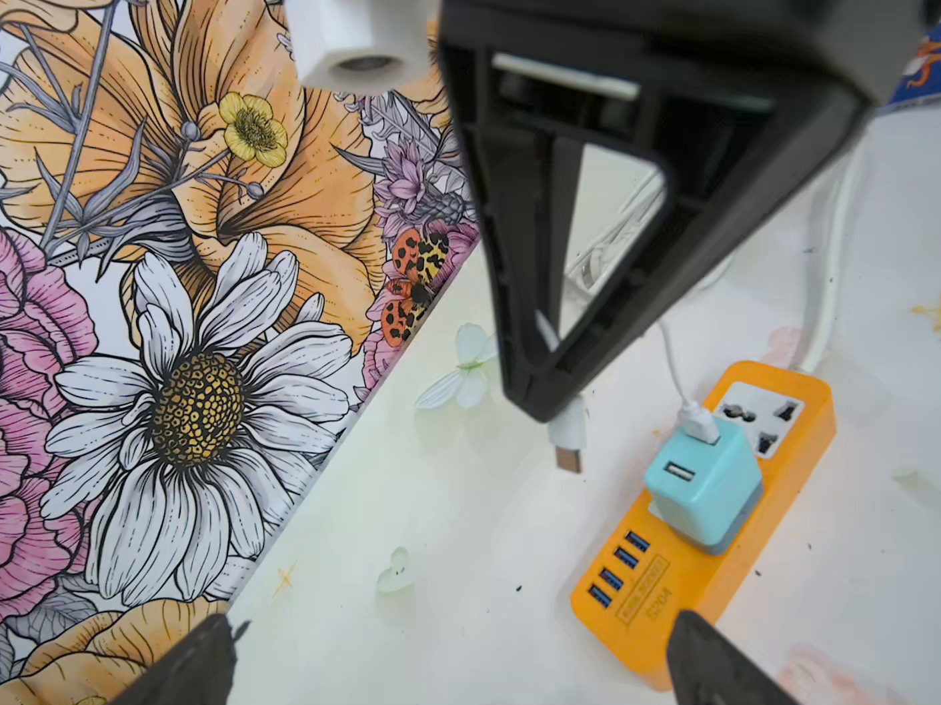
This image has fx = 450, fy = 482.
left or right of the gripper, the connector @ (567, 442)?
Right

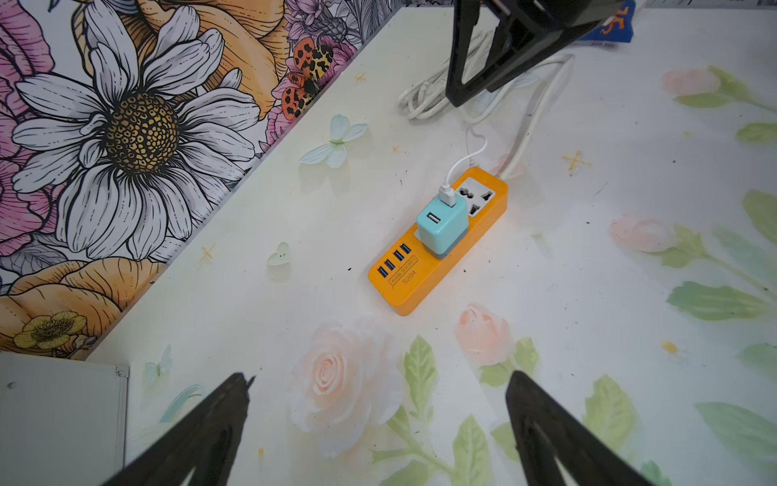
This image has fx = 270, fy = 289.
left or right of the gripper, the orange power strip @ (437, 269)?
Right

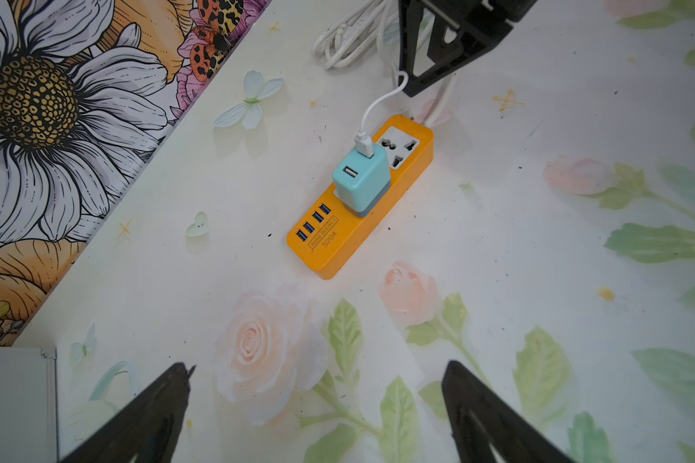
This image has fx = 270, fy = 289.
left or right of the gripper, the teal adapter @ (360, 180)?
Right

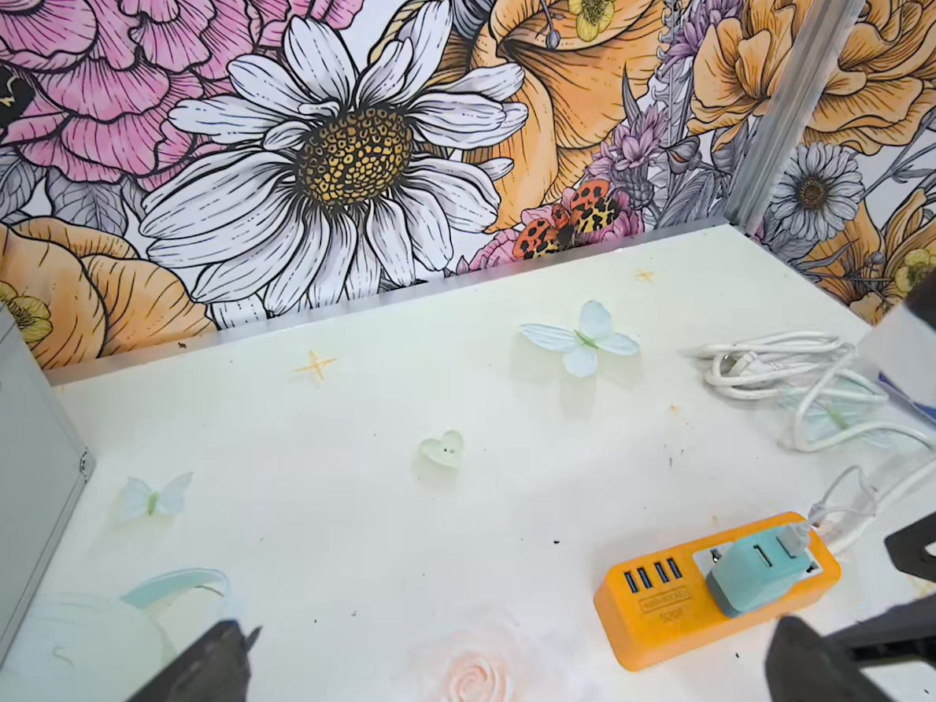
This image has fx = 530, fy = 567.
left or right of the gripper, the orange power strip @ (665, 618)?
Right

